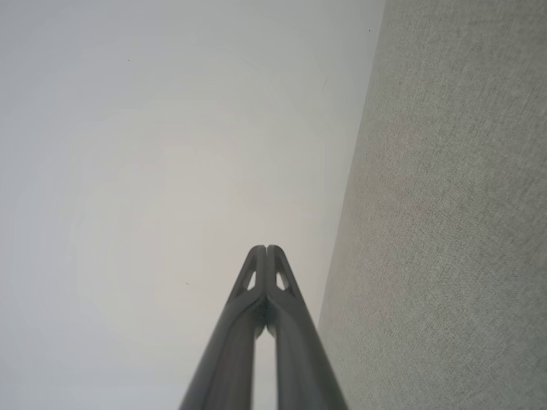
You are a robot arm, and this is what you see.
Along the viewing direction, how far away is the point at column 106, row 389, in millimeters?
807mm
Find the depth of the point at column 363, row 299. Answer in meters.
0.317m
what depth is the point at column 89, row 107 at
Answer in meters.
0.477m
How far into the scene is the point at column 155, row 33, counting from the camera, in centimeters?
44.8cm
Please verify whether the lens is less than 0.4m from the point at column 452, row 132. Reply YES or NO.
YES
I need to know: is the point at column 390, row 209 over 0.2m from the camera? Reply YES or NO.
YES
